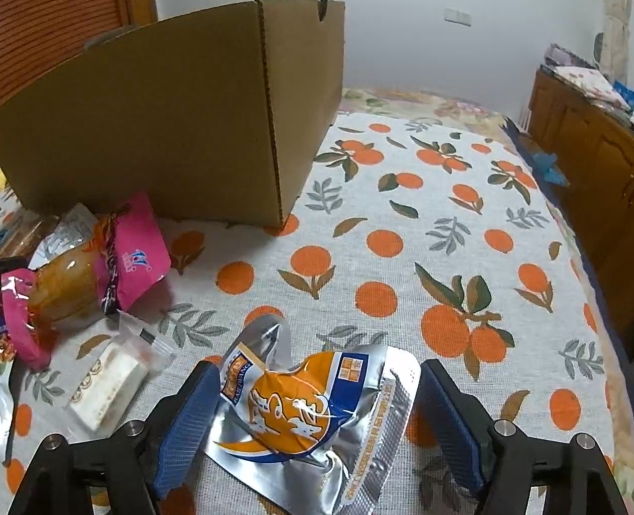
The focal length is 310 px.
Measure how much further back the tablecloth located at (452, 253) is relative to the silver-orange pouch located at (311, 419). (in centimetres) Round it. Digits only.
7

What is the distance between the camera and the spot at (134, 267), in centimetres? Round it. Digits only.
13

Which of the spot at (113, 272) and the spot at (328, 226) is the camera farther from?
spot at (328, 226)

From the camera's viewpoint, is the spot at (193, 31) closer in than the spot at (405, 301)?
yes

